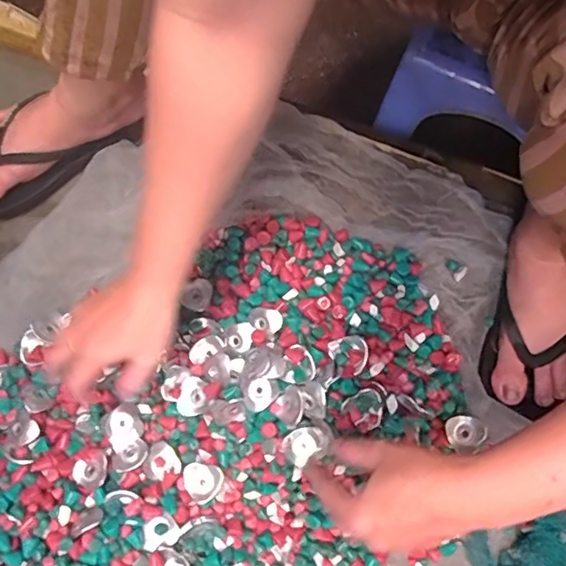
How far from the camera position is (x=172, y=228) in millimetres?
384

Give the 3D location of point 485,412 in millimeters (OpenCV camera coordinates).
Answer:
(187, 120, 504)

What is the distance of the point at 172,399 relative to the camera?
0.54m

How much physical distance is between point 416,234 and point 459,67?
16.9 cm

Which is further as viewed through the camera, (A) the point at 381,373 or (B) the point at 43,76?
(B) the point at 43,76

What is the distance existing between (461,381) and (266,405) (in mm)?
187

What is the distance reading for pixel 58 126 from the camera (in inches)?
21.85

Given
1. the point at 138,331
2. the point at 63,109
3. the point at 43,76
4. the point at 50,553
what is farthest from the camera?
the point at 43,76

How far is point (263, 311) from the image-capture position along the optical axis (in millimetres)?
531

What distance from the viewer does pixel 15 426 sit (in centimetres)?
52.1

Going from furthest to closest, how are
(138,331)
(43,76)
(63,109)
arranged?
(43,76) > (63,109) > (138,331)

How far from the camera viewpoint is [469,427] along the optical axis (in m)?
0.50

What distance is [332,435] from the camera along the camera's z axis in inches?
19.49

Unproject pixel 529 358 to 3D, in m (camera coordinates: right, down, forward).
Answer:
(0.229, 0.070, 0.507)

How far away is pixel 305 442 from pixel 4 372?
12.22 inches

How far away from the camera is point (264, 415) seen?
19.80 inches

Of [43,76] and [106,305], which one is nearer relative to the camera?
[106,305]

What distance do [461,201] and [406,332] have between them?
146mm

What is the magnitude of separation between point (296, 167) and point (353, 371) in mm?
210

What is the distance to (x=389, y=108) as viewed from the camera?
62.4 cm

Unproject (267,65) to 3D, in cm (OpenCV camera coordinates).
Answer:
(-0.9, -13.3, 33.4)

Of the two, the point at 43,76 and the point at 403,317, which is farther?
the point at 43,76

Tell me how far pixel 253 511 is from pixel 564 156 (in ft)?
1.35
